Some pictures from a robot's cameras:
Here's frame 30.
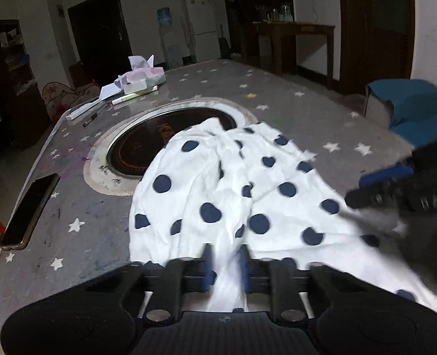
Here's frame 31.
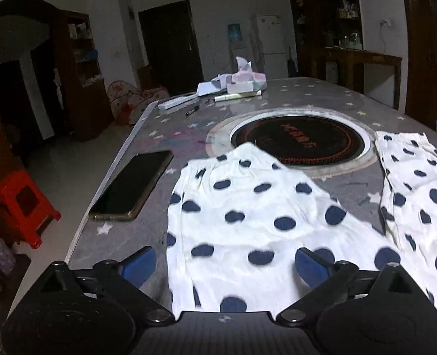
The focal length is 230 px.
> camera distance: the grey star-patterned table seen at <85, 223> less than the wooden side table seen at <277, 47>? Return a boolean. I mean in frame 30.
True
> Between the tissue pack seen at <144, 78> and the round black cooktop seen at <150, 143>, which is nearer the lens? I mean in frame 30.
The round black cooktop.
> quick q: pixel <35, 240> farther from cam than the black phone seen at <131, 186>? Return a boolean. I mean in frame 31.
True
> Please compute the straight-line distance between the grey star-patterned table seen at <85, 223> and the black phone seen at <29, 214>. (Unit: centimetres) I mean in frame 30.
Roughly 13.5 cm.
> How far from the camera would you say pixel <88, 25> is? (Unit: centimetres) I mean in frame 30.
Roughly 322.9 cm.
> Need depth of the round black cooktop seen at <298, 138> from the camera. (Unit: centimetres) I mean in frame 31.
Roughly 37.8 cm.
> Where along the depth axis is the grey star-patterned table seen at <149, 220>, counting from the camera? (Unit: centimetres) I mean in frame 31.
Roughly 25.0 cm.
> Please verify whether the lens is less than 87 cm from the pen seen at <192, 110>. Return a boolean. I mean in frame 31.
True
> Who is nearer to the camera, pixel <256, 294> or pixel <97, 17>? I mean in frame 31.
Pixel <256, 294>.
